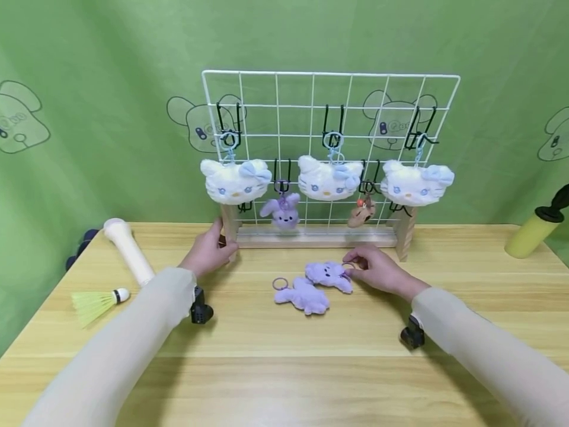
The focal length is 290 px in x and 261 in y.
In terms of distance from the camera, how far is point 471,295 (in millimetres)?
520

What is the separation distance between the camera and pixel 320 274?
52.2 cm

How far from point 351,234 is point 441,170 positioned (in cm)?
24.0

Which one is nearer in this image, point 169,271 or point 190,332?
point 169,271

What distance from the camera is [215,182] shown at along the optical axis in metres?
0.457

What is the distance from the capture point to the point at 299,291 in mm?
505

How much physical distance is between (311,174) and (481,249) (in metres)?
0.446

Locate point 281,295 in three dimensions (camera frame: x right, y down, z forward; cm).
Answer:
(-0.4, 16.2, 51.1)

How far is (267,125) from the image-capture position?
0.497m

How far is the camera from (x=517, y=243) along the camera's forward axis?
0.570m

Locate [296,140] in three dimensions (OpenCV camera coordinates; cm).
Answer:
(2.2, -14.4, 50.4)

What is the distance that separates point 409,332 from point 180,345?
1.163ft

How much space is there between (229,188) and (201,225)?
0.213 m

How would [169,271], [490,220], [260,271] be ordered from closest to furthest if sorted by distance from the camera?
[169,271]
[260,271]
[490,220]

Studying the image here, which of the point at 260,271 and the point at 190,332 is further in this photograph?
the point at 260,271

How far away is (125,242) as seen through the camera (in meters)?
0.589

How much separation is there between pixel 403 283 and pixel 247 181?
30.2 centimetres

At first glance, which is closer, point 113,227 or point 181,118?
point 181,118

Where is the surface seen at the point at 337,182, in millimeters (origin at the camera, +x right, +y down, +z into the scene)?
(85, -56, 456)

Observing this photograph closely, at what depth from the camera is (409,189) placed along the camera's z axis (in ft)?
1.482

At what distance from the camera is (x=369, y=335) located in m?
0.464

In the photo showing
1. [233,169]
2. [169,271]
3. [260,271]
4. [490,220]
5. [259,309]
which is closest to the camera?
[169,271]

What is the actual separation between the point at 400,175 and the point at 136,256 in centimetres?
51.1
